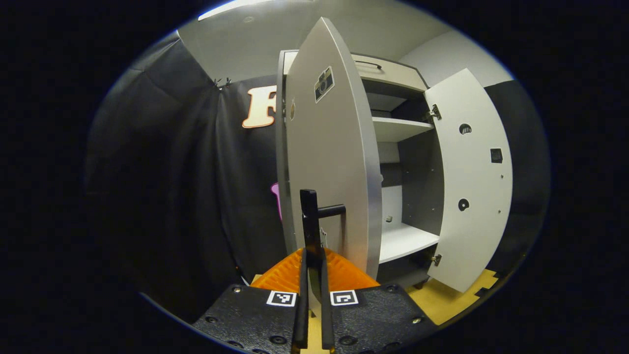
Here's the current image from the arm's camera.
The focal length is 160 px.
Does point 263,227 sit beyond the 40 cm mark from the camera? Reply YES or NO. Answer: YES.
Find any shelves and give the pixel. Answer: 397,128
